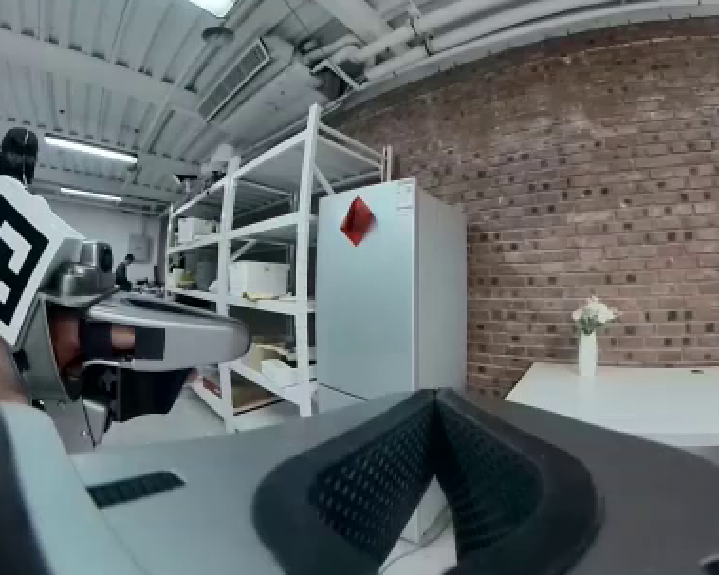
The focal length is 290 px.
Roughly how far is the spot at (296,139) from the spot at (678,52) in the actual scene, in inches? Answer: Roughly 79.1 in.
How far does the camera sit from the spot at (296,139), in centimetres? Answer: Roughly 138.5 cm.
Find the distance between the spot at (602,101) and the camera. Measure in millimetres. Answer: Roughly 876 mm.
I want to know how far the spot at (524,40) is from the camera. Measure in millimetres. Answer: Roughly 1095 mm.
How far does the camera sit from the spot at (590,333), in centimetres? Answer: Roughly 87.9 cm.
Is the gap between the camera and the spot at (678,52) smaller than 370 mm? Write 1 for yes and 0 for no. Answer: 0
